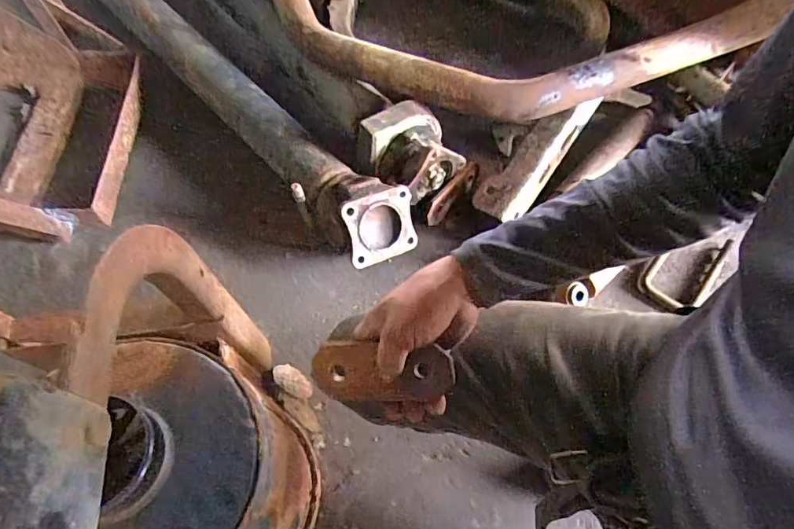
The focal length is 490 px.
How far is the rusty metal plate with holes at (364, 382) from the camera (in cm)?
47.3
